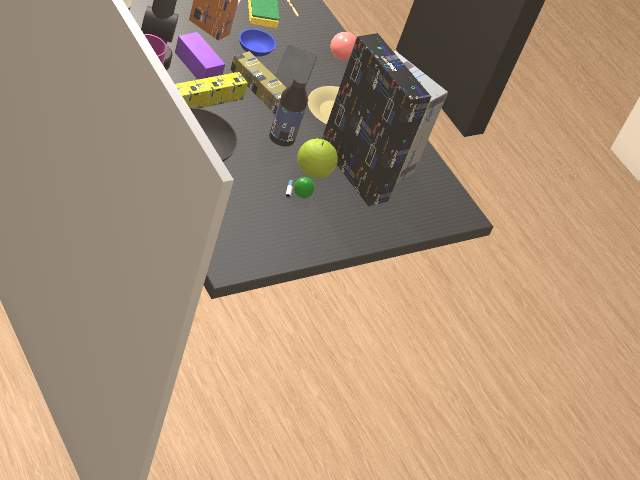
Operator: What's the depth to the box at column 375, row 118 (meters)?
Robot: It's 2.51 m away.
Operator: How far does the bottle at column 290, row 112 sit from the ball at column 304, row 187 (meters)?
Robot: Roughly 0.17 m.
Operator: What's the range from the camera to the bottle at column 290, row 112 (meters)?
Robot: That's 2.59 m.
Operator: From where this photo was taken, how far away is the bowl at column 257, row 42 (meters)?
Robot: I'd say 2.87 m.
